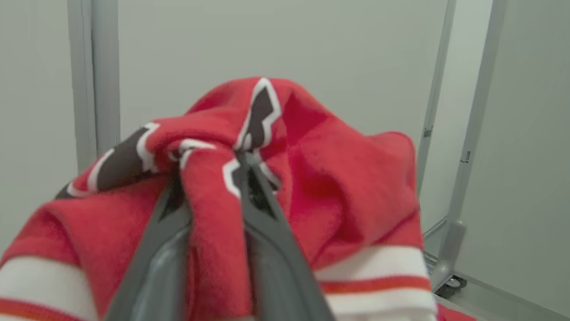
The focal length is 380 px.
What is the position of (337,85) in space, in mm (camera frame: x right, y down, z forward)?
(125, -177, 920)

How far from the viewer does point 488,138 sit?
1.105 metres

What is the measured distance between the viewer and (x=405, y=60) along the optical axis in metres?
1.124

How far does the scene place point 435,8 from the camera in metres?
1.171

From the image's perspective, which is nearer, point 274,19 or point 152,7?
point 152,7

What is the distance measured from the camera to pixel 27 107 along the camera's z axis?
17.14 inches

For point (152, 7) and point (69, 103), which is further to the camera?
point (152, 7)

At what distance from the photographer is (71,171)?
508 mm

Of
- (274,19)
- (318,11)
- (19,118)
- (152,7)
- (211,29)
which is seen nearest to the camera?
(19,118)

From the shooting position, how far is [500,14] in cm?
96.4

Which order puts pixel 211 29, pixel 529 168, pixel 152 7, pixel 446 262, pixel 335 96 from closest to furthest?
pixel 152 7 < pixel 211 29 < pixel 335 96 < pixel 529 168 < pixel 446 262

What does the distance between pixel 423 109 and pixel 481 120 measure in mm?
222

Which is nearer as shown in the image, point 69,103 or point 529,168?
point 69,103

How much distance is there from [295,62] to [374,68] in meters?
0.318

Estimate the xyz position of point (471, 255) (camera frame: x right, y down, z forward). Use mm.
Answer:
(518, 265, 1194)

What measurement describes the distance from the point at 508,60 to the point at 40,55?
1057 mm

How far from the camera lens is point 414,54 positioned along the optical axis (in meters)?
1.155

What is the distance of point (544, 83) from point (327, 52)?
55.2 centimetres

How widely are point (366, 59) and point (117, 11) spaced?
2.148 feet

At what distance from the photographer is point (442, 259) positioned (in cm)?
125.2

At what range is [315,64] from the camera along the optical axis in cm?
83.5

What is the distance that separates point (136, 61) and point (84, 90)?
0.290 ft

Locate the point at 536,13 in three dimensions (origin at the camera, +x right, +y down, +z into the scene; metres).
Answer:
(0.601, -0.354, 0.955)
